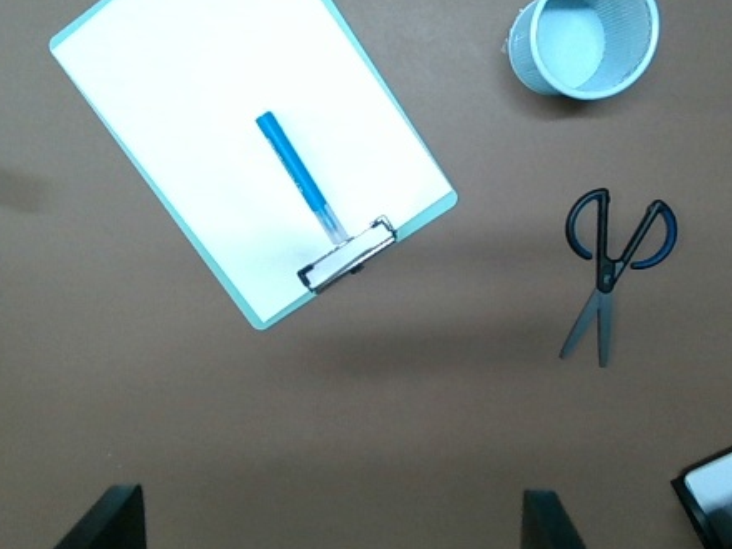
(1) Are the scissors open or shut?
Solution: The scissors are slightly open.
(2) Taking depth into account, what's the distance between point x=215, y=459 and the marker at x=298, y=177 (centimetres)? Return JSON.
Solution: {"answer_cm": 29}
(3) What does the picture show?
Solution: A brown surface seen from above with a clipboard holding white paper and a blue marker, a pair of scissors, a light mesh cup, and a partly visible black-edged object in the corner.
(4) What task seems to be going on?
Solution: The gripper seems to be tidying or picking up stationery, though it isn't holding anything yet.
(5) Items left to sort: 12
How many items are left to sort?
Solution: 12 items
